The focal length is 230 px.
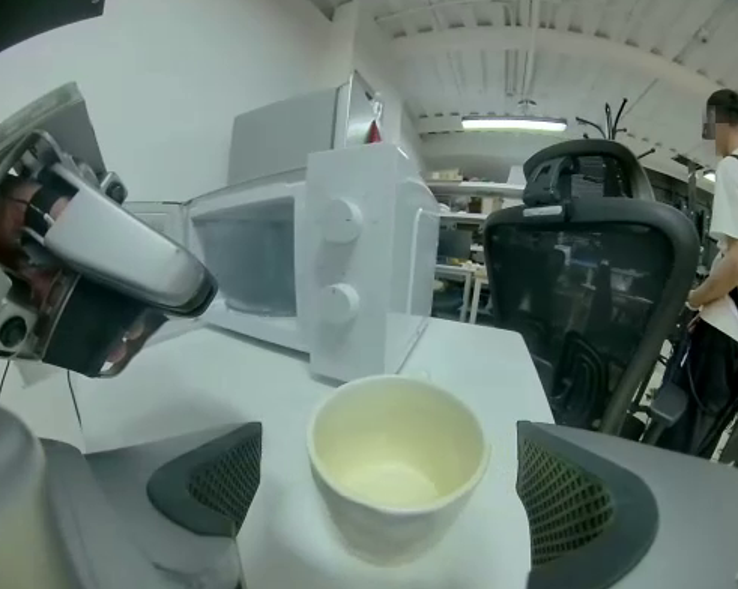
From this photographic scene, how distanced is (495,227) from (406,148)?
2850 mm

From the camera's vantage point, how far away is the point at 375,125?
0.855 m

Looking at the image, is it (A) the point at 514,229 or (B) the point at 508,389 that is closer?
(B) the point at 508,389

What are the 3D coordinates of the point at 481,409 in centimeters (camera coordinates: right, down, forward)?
(12.9, 13.2, 22.3)

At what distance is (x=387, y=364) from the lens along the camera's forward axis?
8.95 inches

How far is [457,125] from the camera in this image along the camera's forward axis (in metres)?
2.895

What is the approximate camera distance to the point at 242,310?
0.395m

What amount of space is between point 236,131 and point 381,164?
3.447 ft

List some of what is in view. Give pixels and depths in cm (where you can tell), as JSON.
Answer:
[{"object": "white microwave", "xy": [343, 263], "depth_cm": 21.5}, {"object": "cream cup", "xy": [394, 459]}]

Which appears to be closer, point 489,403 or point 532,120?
point 489,403

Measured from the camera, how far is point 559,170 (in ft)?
1.046

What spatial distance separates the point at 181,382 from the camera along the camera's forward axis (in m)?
0.248

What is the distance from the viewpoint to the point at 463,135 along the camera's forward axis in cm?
306.3

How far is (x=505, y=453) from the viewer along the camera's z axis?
0.161m

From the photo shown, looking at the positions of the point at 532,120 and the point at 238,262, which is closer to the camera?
the point at 238,262

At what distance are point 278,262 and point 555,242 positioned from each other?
2.246 feet

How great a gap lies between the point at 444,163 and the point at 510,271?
11.768 feet

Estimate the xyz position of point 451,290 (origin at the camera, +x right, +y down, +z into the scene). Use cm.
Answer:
(105.4, -5.7, 278.4)
